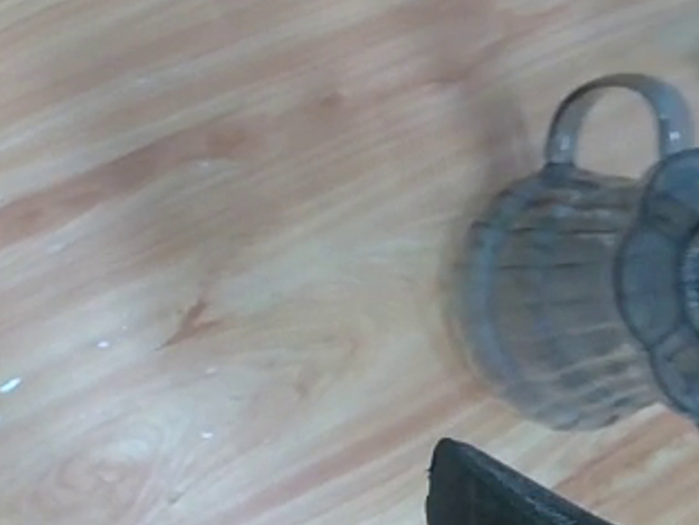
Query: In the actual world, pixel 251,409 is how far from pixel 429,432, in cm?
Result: 8.0 centimeters.
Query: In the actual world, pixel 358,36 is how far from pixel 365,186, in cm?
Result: 6.3 centimeters.
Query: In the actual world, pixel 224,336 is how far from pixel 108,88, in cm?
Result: 10.7 centimeters.
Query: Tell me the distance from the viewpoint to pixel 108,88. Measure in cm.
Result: 37.0 centimeters.
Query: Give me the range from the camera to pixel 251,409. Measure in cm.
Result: 38.0 centimeters.
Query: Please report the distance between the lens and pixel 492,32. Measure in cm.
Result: 45.3 centimeters.
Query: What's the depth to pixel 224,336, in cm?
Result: 37.9 centimeters.
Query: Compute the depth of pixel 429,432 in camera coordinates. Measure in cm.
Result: 41.5 centimeters.
